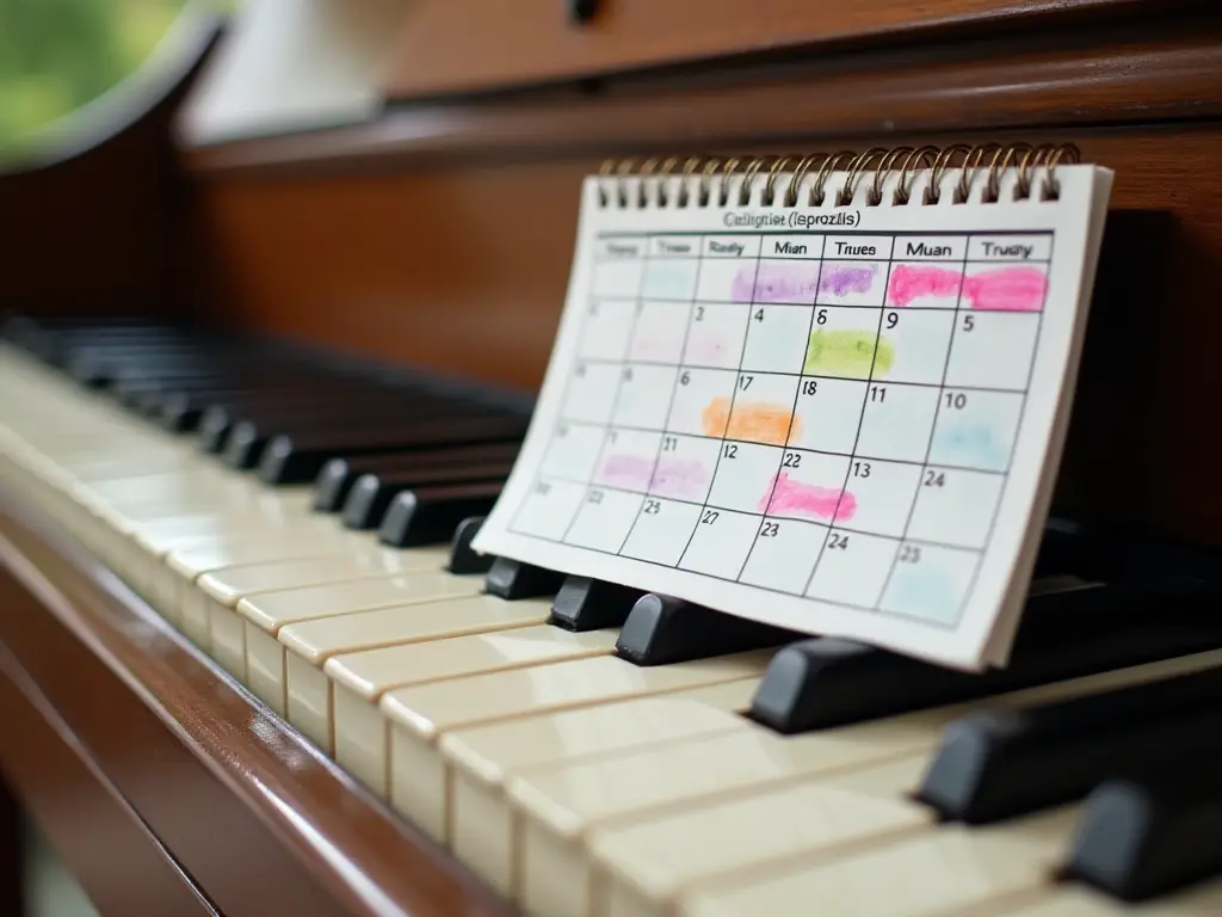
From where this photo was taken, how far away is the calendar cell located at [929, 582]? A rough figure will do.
Approx. 45 centimetres.
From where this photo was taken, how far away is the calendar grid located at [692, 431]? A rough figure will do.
Approx. 52 centimetres.
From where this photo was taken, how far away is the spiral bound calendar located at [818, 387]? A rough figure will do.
Approx. 50 centimetres.
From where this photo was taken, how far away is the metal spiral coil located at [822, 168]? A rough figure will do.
Approx. 51 centimetres.
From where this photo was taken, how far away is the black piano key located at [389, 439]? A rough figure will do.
Approx. 69 centimetres.
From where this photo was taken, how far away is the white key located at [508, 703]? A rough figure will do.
Approx. 44 centimetres.
